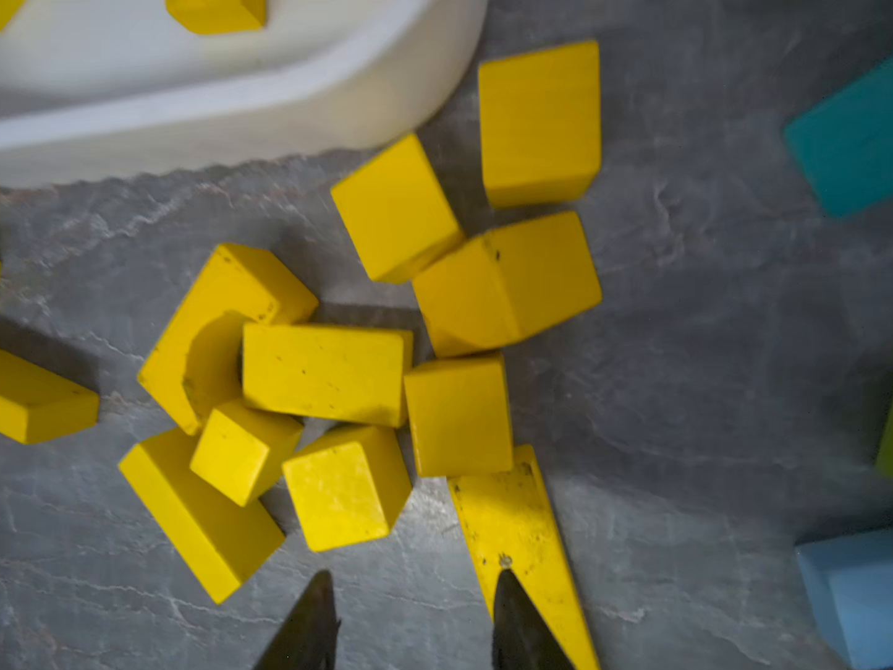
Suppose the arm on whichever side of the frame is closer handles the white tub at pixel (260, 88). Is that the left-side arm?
Yes
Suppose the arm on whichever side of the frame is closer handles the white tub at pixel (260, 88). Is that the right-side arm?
No
